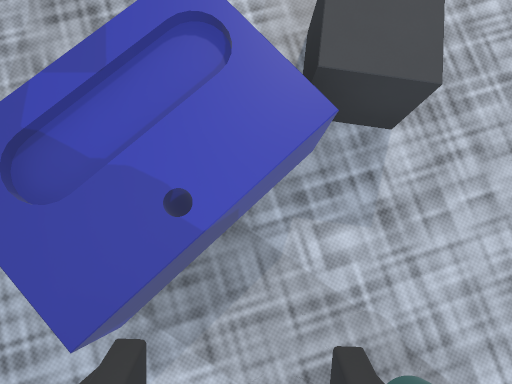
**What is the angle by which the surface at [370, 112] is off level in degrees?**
90

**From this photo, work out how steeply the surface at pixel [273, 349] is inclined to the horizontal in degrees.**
0

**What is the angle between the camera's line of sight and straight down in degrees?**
12

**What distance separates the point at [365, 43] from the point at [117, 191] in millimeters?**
127

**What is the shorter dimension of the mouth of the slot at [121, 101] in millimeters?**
35

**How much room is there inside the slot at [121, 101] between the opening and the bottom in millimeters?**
7

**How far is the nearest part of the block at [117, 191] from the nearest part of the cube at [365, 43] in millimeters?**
9

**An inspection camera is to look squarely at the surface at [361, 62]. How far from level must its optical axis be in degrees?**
90

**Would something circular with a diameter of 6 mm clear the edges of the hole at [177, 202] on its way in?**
yes

